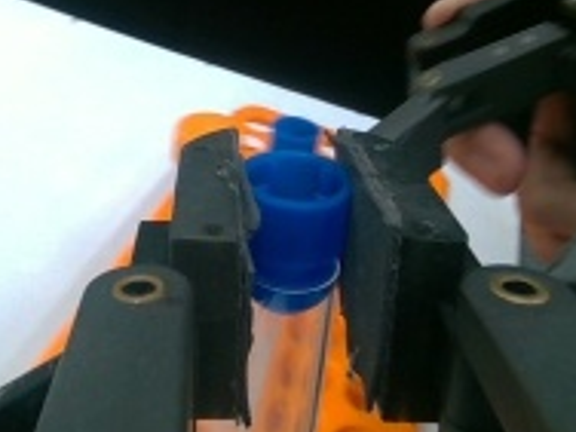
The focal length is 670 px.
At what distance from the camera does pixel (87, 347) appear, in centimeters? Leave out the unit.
6.1
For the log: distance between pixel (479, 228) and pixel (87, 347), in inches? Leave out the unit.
15.1
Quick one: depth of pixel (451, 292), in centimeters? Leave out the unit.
8.1
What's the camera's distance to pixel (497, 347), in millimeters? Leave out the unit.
66
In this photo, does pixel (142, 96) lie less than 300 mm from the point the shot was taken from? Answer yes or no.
no
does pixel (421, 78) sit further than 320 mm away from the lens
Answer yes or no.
no
